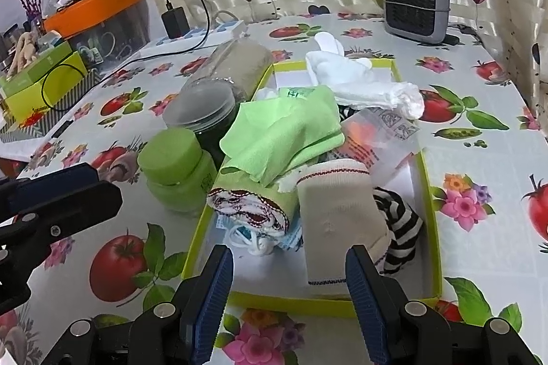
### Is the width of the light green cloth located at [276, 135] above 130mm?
No

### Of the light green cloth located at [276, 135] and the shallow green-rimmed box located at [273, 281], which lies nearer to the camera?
The light green cloth

